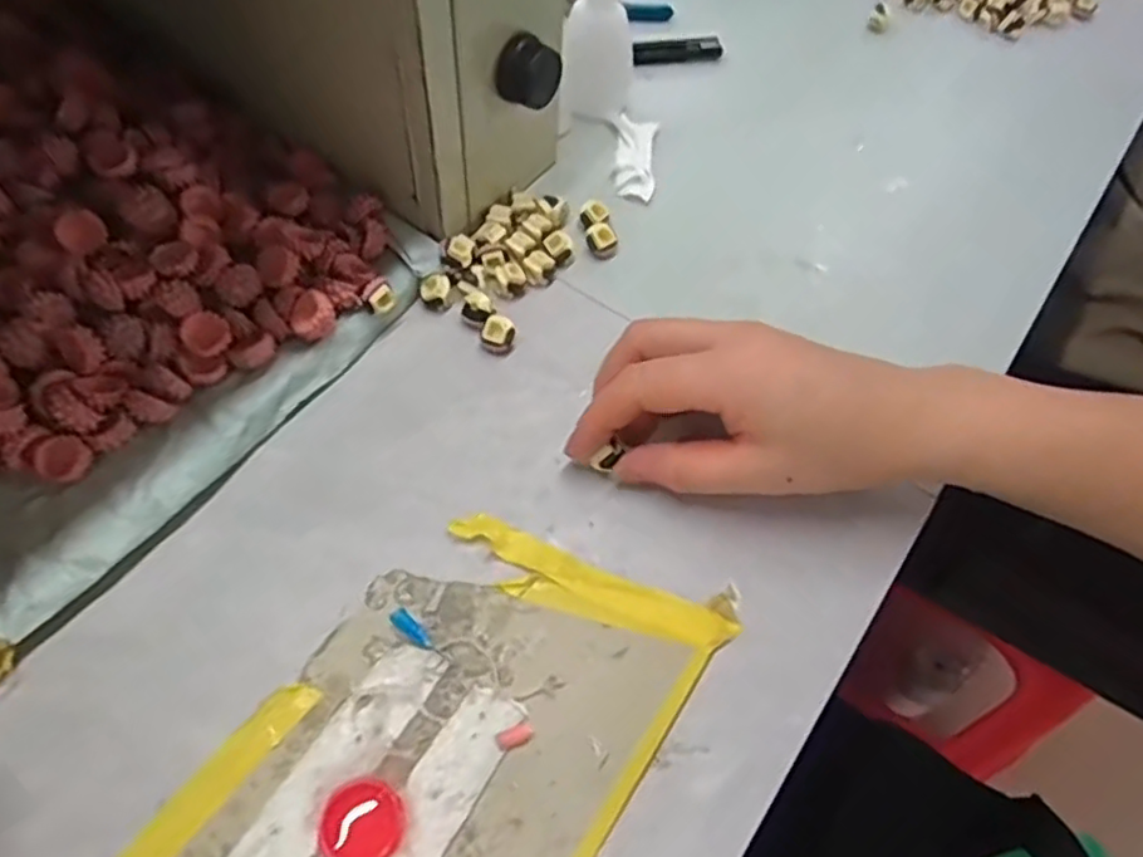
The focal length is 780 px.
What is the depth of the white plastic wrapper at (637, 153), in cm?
46.4
